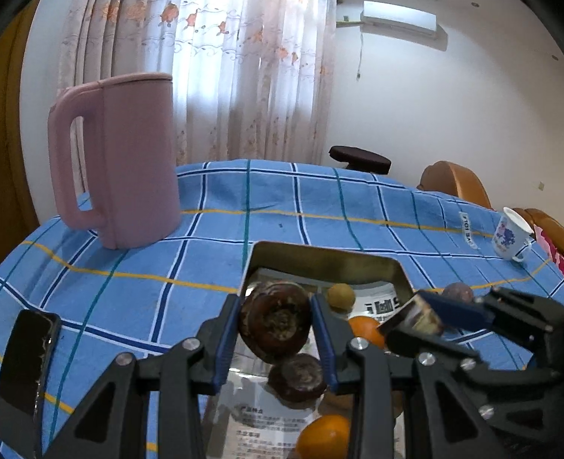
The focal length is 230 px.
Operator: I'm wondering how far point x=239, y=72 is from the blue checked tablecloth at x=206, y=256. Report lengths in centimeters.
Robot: Straight-line distance, the blue checked tablecloth at x=206, y=256 to point x=239, y=72: 127.7 centimeters.
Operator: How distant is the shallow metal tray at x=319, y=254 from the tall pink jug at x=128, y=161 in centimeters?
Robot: The Euclidean distance from the tall pink jug at x=128, y=161 to the shallow metal tray at x=319, y=254 measures 23.3 centimeters.
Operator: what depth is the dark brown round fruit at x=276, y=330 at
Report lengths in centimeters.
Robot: The distance from the camera to the dark brown round fruit at x=276, y=330 is 10.0 centimeters.
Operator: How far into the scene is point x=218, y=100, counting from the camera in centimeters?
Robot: The camera's distance to point x=218, y=100 comes out to 104.7 centimeters.
